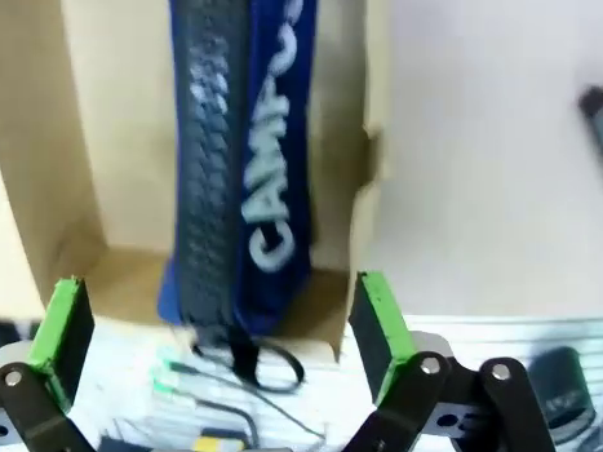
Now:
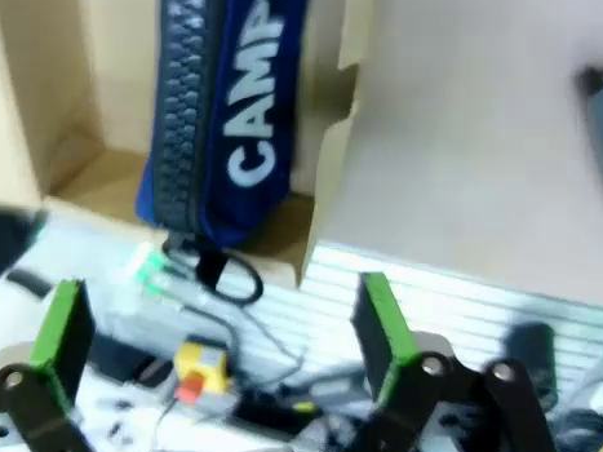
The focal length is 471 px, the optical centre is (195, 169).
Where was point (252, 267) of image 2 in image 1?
[288, 353]
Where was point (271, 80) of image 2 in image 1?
[283, 159]
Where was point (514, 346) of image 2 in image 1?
[539, 375]
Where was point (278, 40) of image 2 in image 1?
[285, 119]
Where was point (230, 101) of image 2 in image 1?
[246, 181]
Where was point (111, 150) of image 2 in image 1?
[115, 250]
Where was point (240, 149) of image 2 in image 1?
[259, 230]
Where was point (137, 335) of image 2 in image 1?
[149, 436]
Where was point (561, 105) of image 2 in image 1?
[563, 130]
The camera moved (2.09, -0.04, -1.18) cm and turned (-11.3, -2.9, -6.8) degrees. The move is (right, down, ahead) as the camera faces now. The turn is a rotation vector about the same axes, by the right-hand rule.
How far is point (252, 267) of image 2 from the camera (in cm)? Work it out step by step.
In image 1: (288, 353)
Lens distortion: too large to triangulate
Estimated depth: about 26.8 cm
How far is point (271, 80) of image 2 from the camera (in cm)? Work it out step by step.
In image 1: (283, 159)
Lens distortion: small
Corrected for the turn = (283, 159) rotated by (11.3, 2.9, 6.8) degrees = (316, 76)
Parallax in x = 316 - 271 = 45 px
Pixels from centre = 316 - 195 = 121 px
Depth = (focal length * move right - pixels from centre * move ahead) / parallax = (471 * 2.09 - 121 * (-1.18)) / 45 = (984.39 - (-142.78)) / 45 = 1127.17 / 45 = 25.0 cm
